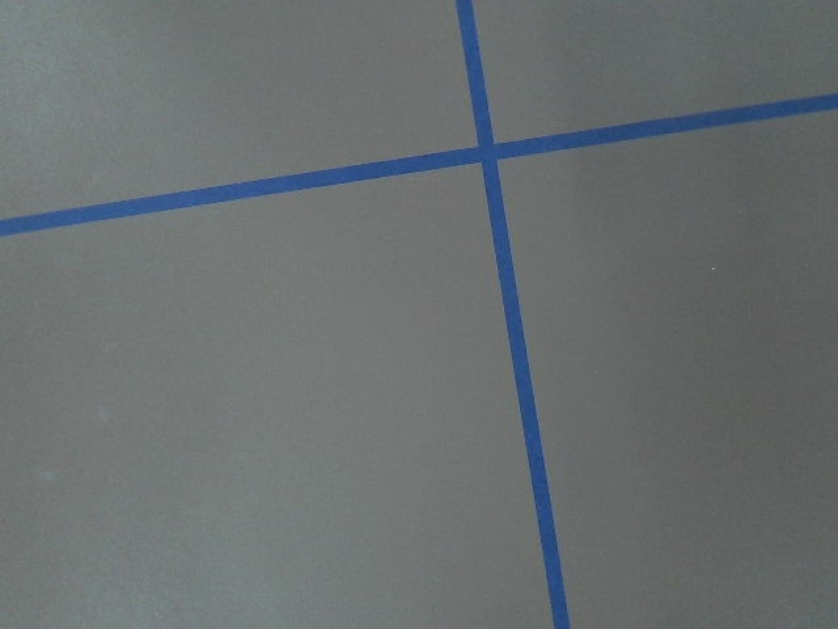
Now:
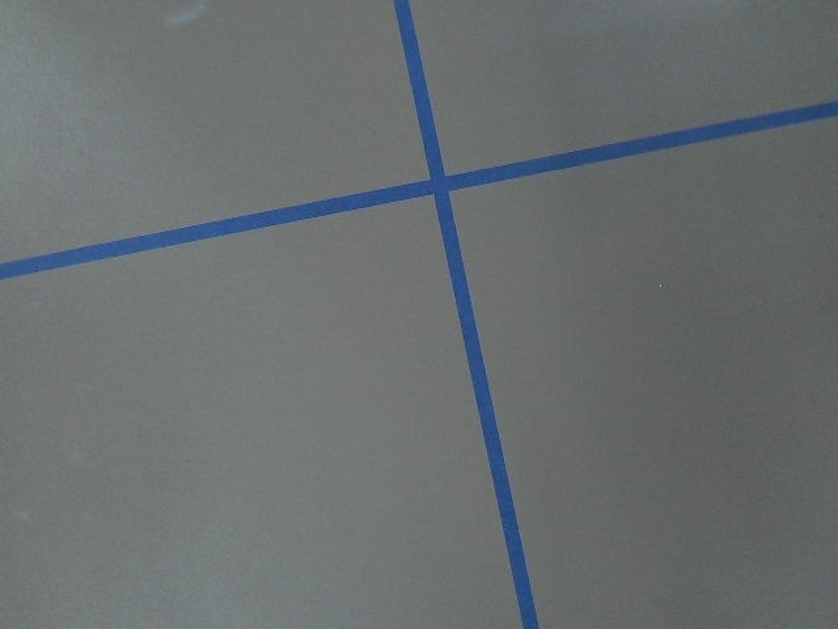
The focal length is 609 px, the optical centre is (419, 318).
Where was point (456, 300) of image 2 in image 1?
[499, 274]
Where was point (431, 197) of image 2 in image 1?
[478, 165]
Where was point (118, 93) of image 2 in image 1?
[156, 42]
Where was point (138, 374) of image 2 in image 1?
[168, 336]
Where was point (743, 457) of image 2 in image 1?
[787, 450]
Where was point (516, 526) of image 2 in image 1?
[550, 509]
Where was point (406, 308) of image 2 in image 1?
[447, 280]
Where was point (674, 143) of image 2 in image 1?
[736, 120]
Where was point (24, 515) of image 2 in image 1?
[47, 475]
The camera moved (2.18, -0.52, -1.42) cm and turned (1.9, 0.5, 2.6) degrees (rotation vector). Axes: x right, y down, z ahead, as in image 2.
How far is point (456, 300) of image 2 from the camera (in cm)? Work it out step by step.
Same point in image 1: (499, 274)
Lens distortion: small
Without the rotation = (499, 274) rotated by (-1.9, -0.5, -2.6) degrees = (492, 291)
Parallax in x = 492 - 456 = 36 px
Pixels from centre = 492 - 419 = 73 px
Depth = (focal length * move right - pixels from centre * move ahead) / parallax = (609 * 2.18 - 73 * (-1.42)) / 36 = (1327.62 - (-103.66)) / 36 = 1431.28 / 36 = 39.8 cm
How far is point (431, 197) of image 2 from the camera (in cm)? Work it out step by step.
Same point in image 1: (478, 165)
Lens distortion: small
Without the rotation = (478, 165) rotated by (-1.9, -0.5, -2.6) degrees = (466, 184)
Parallax in x = 466 - 431 = 35 px
Pixels from centre = 466 - 419 = 47 px
Depth = (focal length * move right - pixels from centre * move ahead) / parallax = (609 * 2.18 - 47 * (-1.42)) / 35 = (1327.62 - (-66.74)) / 35 = 1394.36 / 35 = 39.8 cm
